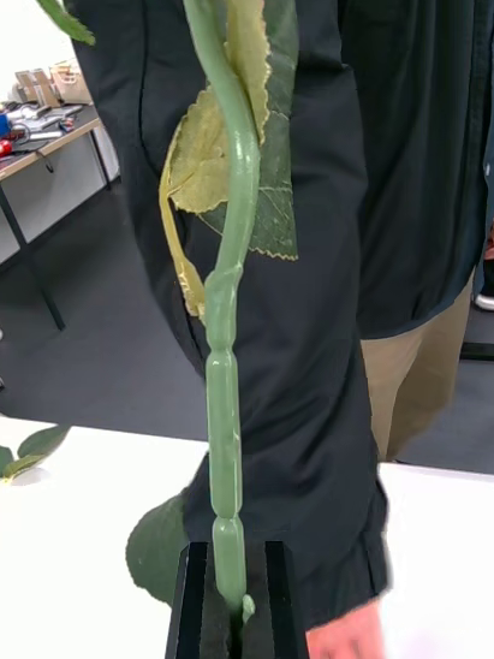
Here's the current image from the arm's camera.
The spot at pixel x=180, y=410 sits 1.6 m from the camera.
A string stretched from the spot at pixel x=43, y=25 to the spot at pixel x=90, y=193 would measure 1.0 m.
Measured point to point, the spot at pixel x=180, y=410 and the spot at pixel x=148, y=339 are 0.4 m apart.
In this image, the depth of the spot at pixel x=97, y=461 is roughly 0.5 m.
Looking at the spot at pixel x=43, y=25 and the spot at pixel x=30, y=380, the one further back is the spot at pixel x=43, y=25.
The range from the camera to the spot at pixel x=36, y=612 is 0.4 m.
